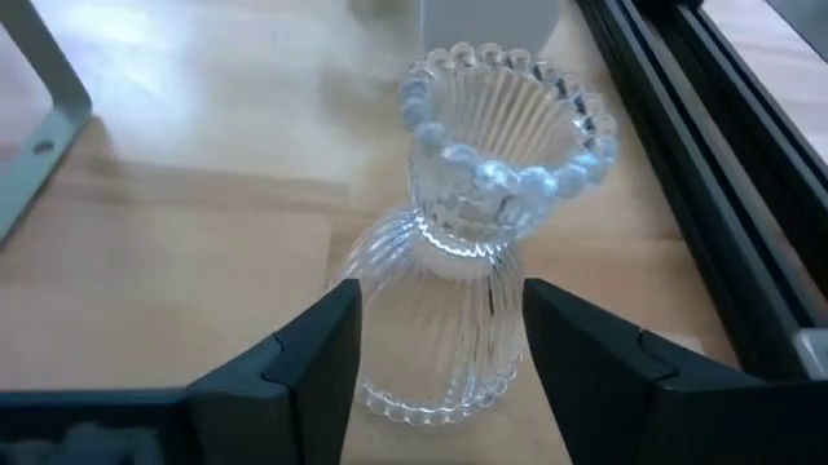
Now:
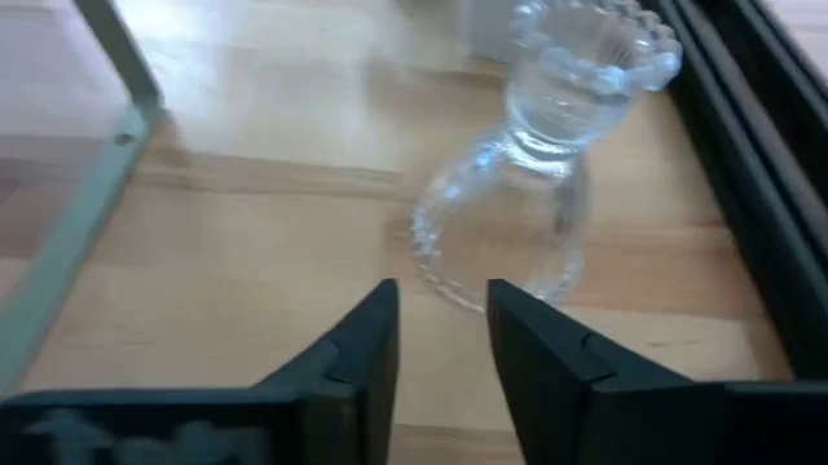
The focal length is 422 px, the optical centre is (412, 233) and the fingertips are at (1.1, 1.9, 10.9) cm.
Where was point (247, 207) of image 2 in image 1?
[180, 220]
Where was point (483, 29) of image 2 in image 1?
[446, 33]
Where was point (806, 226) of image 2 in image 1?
[761, 238]
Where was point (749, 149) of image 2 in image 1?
[702, 160]
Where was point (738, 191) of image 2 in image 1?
[693, 203]
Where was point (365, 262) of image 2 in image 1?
[307, 280]
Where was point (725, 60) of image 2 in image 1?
[678, 76]
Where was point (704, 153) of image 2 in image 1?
[659, 164]
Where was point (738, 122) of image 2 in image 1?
[690, 133]
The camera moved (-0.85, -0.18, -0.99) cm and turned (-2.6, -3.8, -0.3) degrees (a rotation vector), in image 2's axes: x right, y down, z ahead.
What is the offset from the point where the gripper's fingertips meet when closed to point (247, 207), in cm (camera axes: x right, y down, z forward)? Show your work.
Same point in image 1: (180, 220)
Lens distortion: small
Without the rotation = (180, 220) rotated by (2.6, 3.8, 0.3) degrees = (215, 200)
Shift in x = 215 - 247 = -32 px
Pixels from centre = 215 - 412 = -197 px
Depth = (focal length * move right - pixels from centre * move ahead) / shift = (422 * (-0.85) - (-197) * (-0.99)) / (-32) = (-358.7 - 195.03) / (-32) = -553.73 / (-32) = 17.3 cm
Right of the camera = (x - centre x) * depth / focal length = (247 - 412) * 17.3 / 422 = -6.8 cm
Down from the camera = (y - centre y) * depth / focal length = (207 - 233) * 17.3 / 422 = -1.1 cm
Offset = (right, down, depth) - fingertips = (-6.8, -1.1, 17.3) - (1.1, 1.9, 10.9) = (-7.9, -3.0, 6.4) cm
Is that point where the fingertips would close? no
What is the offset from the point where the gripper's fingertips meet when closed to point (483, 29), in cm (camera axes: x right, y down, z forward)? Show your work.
Same point in image 1: (446, 33)
Lens distortion: small, but the parallax is too slight for a reliable depth
Depth: about 22.0 cm
Right of the camera: about 3.7 cm
Down from the camera: about -10.8 cm
Offset = (right, down, depth) - fingertips = (3.7, -10.8, 22.0) - (1.1, 1.9, 10.9) = (2.6, -12.7, 11.1) cm
Is that point where the fingertips would close? no
